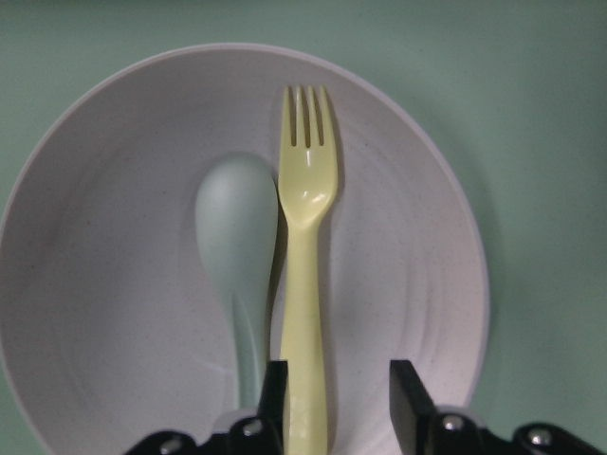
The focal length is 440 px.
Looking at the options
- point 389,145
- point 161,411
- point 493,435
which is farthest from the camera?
point 161,411

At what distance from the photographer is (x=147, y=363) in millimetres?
197

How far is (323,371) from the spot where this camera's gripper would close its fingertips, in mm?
20

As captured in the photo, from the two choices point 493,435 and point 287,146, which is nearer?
point 493,435

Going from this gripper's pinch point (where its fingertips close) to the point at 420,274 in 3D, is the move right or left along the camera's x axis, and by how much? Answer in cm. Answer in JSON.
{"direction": "right", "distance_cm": 3.4}

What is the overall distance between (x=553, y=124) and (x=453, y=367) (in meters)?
0.106

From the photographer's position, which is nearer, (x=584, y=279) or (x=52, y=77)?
(x=584, y=279)

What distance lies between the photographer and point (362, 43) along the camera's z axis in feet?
0.621

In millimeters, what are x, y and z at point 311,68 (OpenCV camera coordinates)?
(3, -60, 166)

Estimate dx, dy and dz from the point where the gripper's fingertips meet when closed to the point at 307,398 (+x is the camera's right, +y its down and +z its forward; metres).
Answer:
(-0.011, 0.011, 0.018)

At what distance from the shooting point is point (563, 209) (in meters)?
0.180

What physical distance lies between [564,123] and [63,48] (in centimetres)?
22.5

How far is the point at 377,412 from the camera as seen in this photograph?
18.5 cm

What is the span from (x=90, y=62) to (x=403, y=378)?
19.2 centimetres

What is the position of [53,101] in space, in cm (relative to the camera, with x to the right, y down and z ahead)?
(-11.8, -6.0, 20.6)

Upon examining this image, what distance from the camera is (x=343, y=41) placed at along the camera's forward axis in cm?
19.0

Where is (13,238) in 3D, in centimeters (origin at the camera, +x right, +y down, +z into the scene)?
(-12.2, 0.4, 18.5)

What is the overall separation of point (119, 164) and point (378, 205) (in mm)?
113

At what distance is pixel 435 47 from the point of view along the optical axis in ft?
0.609

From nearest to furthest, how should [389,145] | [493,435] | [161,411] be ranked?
[493,435]
[389,145]
[161,411]

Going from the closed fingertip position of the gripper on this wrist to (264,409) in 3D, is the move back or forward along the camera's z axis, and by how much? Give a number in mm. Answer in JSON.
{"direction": "back", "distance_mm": 44}

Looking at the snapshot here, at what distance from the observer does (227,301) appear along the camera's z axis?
182 mm

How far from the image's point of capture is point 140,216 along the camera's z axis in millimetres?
195

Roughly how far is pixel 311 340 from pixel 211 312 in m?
0.046

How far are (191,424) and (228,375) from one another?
0.093ft

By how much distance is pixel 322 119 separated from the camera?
6.97 inches

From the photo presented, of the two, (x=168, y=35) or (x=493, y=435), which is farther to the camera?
(x=168, y=35)
